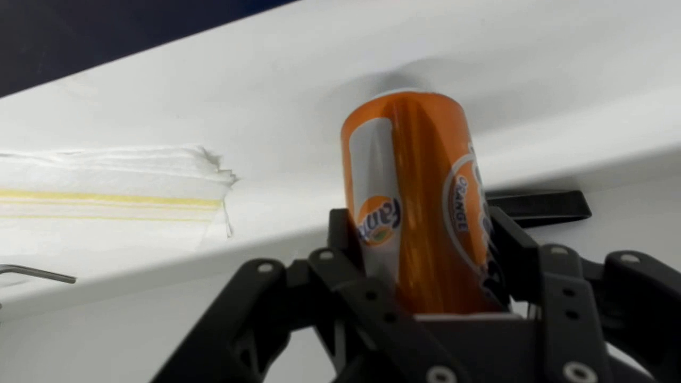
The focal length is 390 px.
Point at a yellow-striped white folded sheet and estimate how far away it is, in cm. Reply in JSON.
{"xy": [111, 213], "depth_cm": 26.0}
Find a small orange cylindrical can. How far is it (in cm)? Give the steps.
Location: (420, 175)
Edge pixels: (351, 219), (484, 193)
Size in the image = sqrt((484 - 351)^2 + (219 - 193)^2) = 136 px
Actual size ≈ 5.1 cm
Depth = focal length * actual size / size in the image = 390 * 5.1 / 136 = 14.6 cm
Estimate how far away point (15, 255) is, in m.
0.305
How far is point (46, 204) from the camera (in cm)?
23.4
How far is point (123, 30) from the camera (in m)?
0.152
